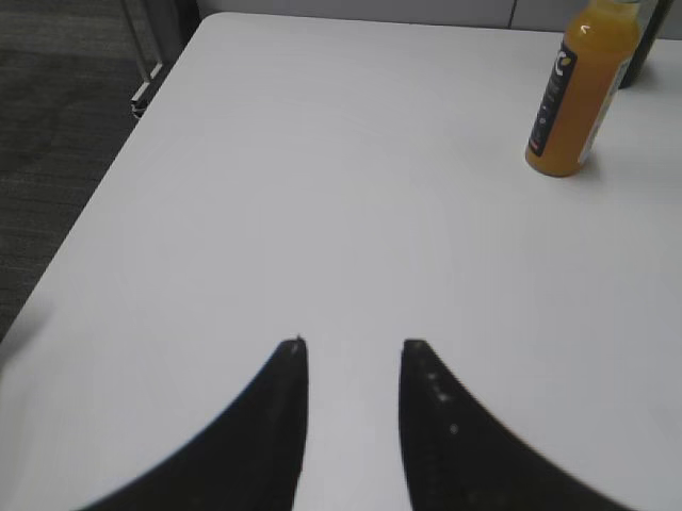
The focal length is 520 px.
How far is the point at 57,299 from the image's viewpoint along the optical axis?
0.368 metres

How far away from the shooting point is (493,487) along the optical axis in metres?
0.066

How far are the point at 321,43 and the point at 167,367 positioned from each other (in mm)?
395

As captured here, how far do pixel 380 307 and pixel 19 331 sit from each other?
242 millimetres

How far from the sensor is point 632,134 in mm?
453

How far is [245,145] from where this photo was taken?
46.9cm

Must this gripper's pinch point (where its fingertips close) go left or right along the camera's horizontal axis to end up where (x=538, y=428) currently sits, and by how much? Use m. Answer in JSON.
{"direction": "right", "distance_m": 0.107}

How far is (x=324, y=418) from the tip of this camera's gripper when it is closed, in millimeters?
199

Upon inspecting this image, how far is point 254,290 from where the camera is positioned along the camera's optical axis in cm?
36.6

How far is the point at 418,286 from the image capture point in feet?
1.186

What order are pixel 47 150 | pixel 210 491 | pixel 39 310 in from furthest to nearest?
pixel 47 150 > pixel 39 310 > pixel 210 491

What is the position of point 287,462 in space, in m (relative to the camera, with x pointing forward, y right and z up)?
(0.091, -0.010, -0.039)

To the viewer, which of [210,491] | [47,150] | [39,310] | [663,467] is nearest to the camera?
[210,491]

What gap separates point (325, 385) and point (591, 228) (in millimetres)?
228

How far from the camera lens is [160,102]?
1.697ft

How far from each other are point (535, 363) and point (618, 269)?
3.94 inches

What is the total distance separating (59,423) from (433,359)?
28.9cm

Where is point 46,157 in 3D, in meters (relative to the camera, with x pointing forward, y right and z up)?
(1.327, -0.749, 0.209)

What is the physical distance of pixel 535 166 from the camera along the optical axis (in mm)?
428

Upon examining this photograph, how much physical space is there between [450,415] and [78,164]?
1.409 metres

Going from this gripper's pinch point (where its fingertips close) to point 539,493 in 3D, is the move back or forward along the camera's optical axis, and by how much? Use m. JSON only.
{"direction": "back", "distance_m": 0.056}

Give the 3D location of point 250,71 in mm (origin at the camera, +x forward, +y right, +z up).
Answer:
(545, -97, 175)

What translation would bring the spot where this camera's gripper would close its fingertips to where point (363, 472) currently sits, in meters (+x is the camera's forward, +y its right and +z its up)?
(0.166, 0.008, -0.094)

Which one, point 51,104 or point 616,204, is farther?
point 51,104

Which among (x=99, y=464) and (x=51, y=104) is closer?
(x=99, y=464)

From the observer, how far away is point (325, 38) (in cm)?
58.1

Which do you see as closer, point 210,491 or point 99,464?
point 210,491
